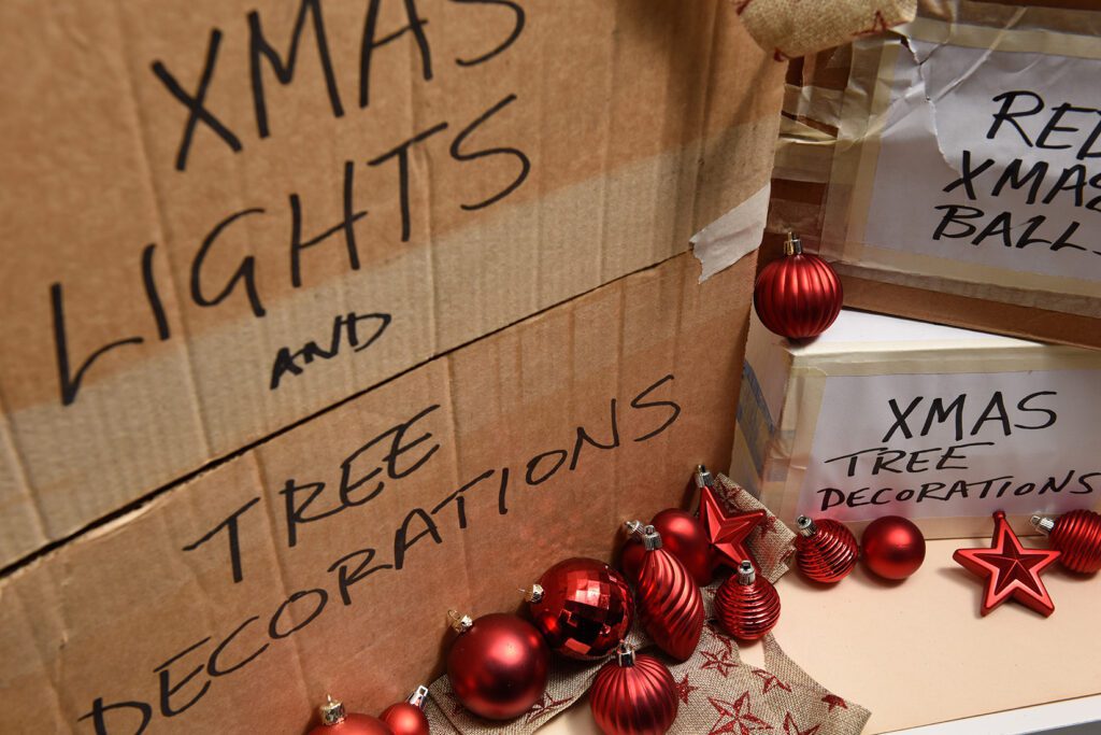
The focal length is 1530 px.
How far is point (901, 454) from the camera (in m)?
0.972
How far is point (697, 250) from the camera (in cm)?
87.4
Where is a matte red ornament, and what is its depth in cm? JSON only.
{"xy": [668, 597], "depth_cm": 90.5}
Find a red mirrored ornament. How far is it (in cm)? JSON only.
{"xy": [582, 608], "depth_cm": 89.2}
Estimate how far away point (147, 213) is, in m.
0.663
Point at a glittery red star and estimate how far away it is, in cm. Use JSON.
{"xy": [1010, 569], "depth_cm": 97.1}
